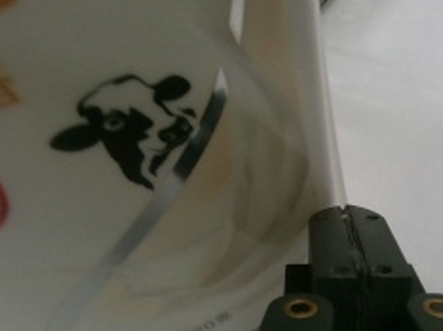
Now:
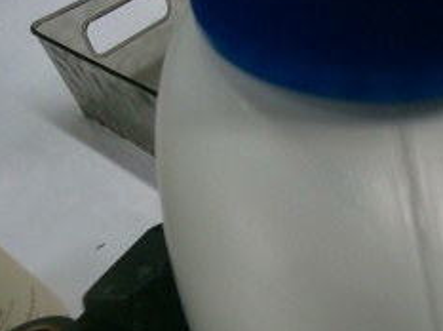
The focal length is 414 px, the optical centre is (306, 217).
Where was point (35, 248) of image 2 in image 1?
out of view
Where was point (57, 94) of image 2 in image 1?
out of view
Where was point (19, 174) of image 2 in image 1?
out of view
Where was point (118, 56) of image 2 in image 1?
out of view
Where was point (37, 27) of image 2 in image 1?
out of view
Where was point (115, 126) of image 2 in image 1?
out of view
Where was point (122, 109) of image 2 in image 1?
out of view
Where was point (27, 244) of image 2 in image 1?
out of view
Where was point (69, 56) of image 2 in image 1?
out of view
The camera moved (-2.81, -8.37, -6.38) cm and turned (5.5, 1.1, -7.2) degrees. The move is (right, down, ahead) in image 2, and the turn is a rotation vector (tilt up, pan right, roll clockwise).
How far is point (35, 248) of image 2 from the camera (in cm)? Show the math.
Same point in image 1: out of view, so can't triangulate
Depth by eye ≈ 26.8 cm
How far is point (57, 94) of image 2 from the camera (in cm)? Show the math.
Same point in image 1: out of view, so can't triangulate
Depth by eye ≈ 35.9 cm
